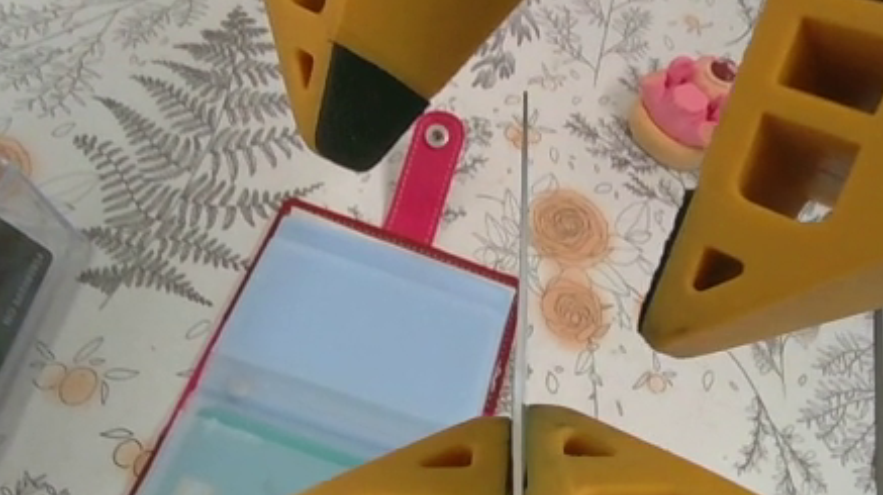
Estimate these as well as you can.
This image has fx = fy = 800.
(1) How far left or right of the fingertips is the card holder at pixel column 378, row 370? Round it.
Solution: 0.05m to the left
(2) Is the gripper going to be short of the card holder at pixel column 378, row 370 even after moving 0.4m in the direction it points?
Solution: no
